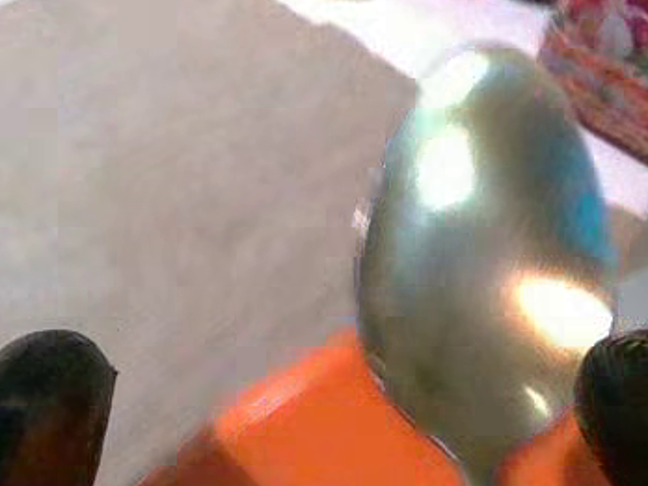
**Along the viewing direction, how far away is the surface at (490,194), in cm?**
11.6 centimeters

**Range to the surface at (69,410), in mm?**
81 millimeters

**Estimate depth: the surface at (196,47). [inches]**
12.0 inches

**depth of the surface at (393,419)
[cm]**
12.4 centimeters

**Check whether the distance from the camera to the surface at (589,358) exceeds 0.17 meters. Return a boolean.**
false

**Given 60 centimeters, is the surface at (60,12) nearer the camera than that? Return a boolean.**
true

